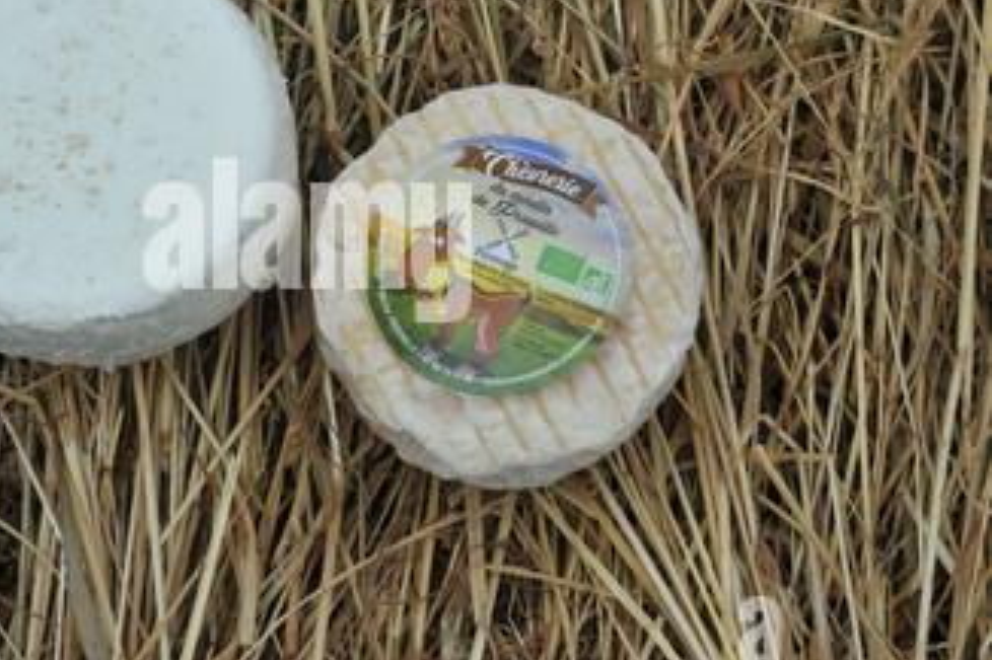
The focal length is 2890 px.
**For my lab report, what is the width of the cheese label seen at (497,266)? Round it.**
The real width of the cheese label seen at (497,266) is roughly 7 centimetres.

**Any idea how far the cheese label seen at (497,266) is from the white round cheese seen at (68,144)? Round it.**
Straight-line distance, the cheese label seen at (497,266) to the white round cheese seen at (68,144): 12 centimetres.

